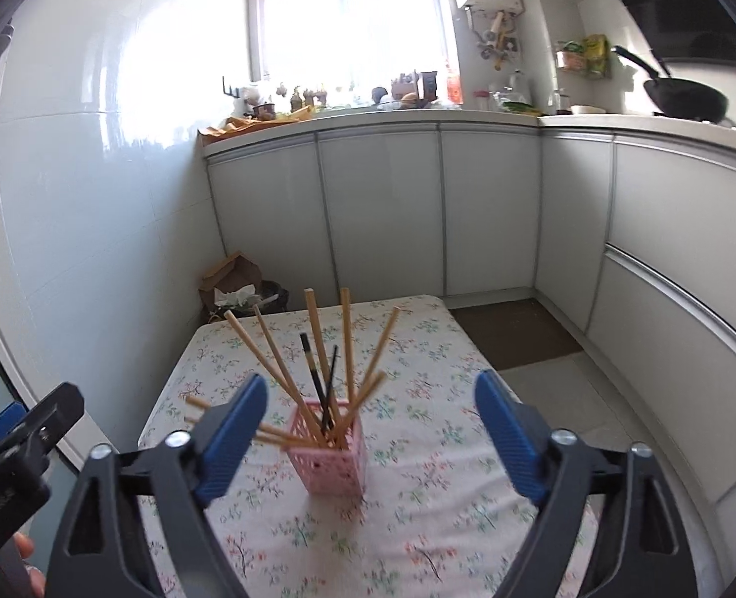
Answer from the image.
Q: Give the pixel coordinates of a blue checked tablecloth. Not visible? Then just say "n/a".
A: n/a
Q: What depth would a depth sensor at the camera report for the flowered tablecloth near x=427, y=524, in cm? Not visible? Then just say "n/a".
A: 26.0 centimeters.
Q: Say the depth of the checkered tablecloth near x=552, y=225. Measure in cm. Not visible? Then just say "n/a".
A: n/a
